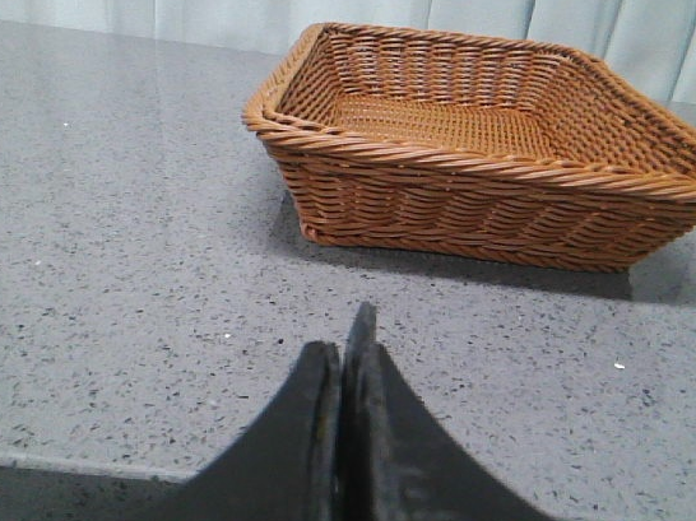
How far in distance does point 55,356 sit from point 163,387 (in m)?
0.04

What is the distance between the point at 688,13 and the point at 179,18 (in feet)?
1.91

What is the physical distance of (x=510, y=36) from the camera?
0.72 m

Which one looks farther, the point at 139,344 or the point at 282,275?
the point at 282,275

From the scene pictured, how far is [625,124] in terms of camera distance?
0.41 meters

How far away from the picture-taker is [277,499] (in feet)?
0.22

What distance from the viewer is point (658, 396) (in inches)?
9.54

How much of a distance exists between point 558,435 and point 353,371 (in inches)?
5.31

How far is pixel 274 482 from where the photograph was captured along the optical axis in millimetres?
70

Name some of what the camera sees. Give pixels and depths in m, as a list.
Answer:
- brown wicker basket (491, 185): 0.272 m

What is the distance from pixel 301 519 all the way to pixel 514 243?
0.26 m

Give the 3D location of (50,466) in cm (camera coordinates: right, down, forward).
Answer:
(-8.7, 6.0, 18.6)

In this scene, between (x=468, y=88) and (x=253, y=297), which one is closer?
(x=253, y=297)

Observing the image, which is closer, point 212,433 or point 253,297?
point 212,433

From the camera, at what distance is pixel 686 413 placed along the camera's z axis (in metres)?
0.23

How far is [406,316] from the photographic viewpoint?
272mm

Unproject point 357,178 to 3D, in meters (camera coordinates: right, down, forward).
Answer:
(0.004, -0.036, 0.278)

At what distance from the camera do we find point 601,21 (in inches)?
27.70
